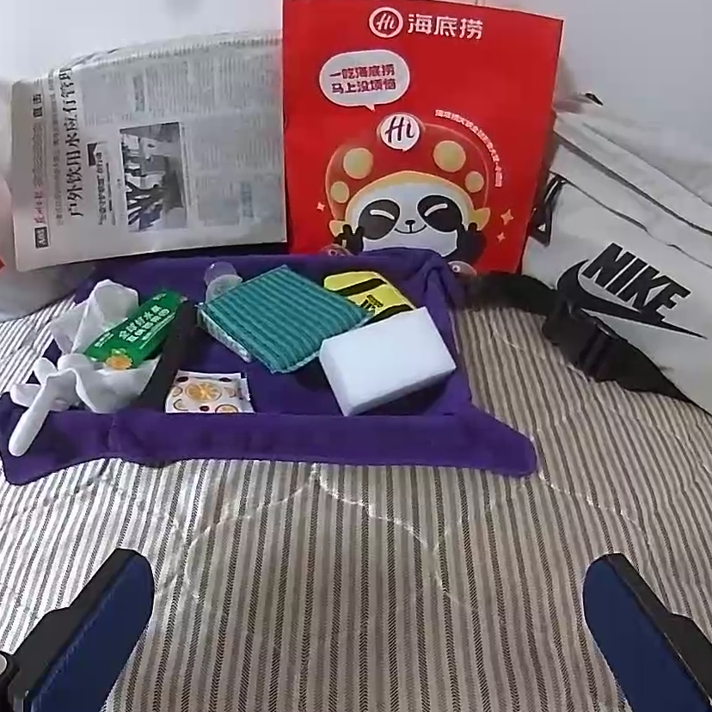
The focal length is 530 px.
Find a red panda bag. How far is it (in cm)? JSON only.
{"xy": [418, 110], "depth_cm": 39.7}
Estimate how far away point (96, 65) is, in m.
0.35
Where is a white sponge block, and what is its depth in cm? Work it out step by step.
Position in the image: (389, 359)
Edges: (329, 381), (441, 337)
Span in pixels = sqrt((441 - 329)^2 + (381 - 337)^2) = 120 px
Real span: about 8.4 cm
Distance from the camera = focal length * real span / span in pixels = 530 * 8.4 / 120 = 37.1 cm
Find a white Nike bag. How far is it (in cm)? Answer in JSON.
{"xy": [695, 257], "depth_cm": 36.1}
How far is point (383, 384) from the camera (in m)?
0.35
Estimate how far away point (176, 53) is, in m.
0.36
